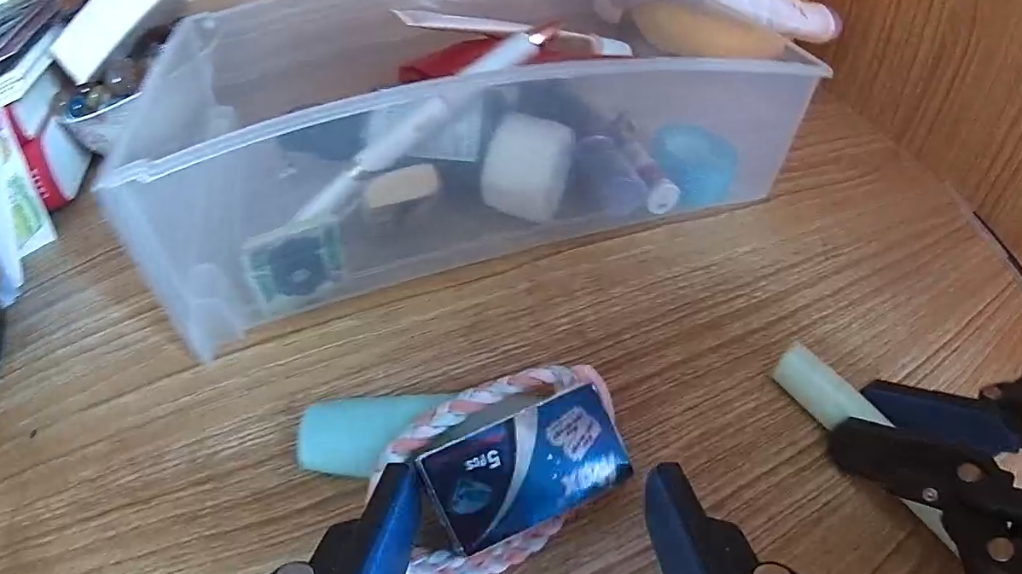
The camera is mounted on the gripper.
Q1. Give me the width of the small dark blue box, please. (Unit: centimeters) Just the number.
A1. 2.6

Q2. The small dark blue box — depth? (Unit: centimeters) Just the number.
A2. 11.6

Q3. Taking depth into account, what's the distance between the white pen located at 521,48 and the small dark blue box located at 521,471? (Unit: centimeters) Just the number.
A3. 14.1

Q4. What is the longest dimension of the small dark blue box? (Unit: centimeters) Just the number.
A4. 4.6

